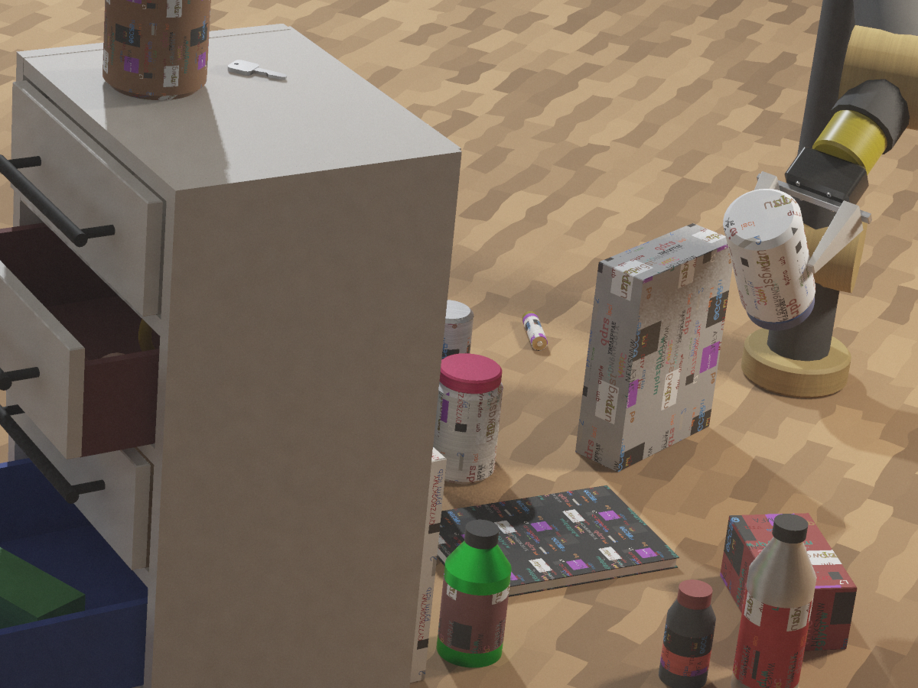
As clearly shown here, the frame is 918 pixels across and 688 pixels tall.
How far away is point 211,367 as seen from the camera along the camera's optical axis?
2027mm

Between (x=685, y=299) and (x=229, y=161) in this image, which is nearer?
(x=229, y=161)

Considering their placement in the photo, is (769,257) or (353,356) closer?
(353,356)

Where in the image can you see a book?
[564, 539]

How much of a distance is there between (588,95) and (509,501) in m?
1.206

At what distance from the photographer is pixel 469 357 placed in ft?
8.997

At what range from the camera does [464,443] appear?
2722 millimetres

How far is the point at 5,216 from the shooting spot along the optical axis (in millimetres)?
3240

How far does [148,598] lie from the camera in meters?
2.106

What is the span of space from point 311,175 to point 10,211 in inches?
52.21

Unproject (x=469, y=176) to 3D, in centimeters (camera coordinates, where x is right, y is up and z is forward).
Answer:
(1.3, 21.4, 348.4)

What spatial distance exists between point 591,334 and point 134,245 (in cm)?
86.3

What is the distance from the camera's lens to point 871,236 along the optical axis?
3425 mm

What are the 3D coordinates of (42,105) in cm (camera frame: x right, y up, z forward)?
(-32.3, 18.5, 211.3)

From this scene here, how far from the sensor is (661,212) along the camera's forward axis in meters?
3.435

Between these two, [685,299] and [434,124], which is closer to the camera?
[685,299]

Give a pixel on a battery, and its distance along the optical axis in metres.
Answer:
[535,330], 3.047 metres

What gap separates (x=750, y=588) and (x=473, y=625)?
24.7cm

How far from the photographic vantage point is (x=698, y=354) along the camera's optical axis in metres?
2.841
